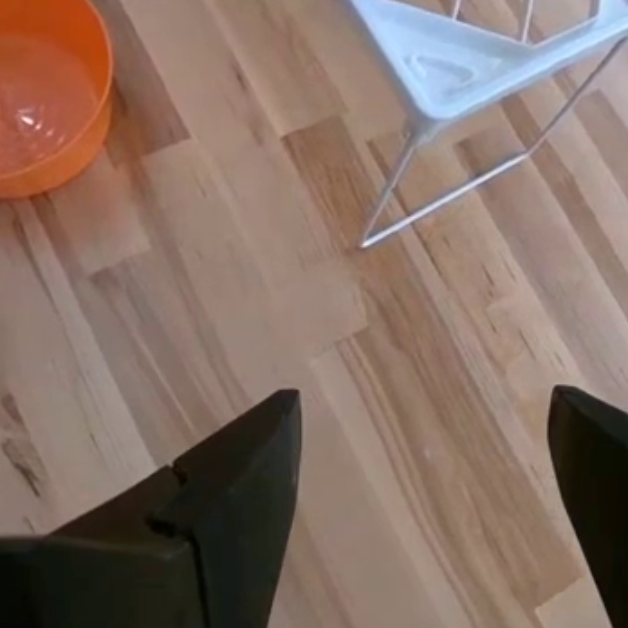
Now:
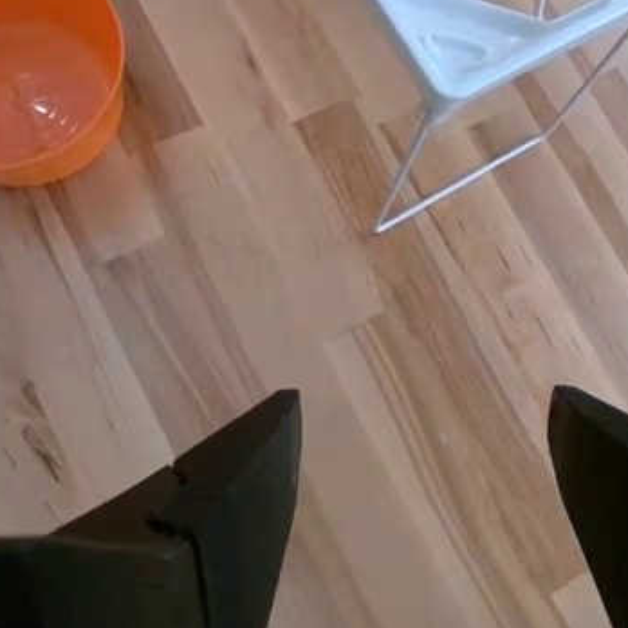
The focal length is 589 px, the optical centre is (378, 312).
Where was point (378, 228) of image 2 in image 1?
[363, 243]
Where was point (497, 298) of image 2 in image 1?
[481, 313]
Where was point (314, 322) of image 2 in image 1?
[300, 336]
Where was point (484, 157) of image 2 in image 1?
[469, 174]
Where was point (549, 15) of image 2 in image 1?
[535, 38]
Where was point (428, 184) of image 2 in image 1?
[414, 201]
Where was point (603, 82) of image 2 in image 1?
[586, 102]
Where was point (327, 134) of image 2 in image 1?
[314, 150]
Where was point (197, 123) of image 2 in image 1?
[184, 136]
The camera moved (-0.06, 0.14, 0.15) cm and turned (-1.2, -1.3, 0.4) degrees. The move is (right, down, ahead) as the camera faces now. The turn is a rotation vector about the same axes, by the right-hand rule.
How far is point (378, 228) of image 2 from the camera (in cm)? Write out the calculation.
Match in image 1: (363, 243)
Lens distortion: small
With the camera's turn undone = (363, 243) rotated by (1.2, 1.3, -0.4) degrees = (376, 231)
Shift in y = 231 - 228 = 3 px, too small to triangulate
Depth ≈ 32.1 cm
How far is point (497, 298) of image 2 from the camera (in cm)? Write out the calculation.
Match in image 1: (481, 313)
Lens distortion: small
With the camera's turn undone = (481, 313) rotated by (1.2, 1.3, -0.4) degrees = (495, 300)
Shift in x = 495 - 497 = -2 px, too small to triangulate
Depth ≈ 32.6 cm
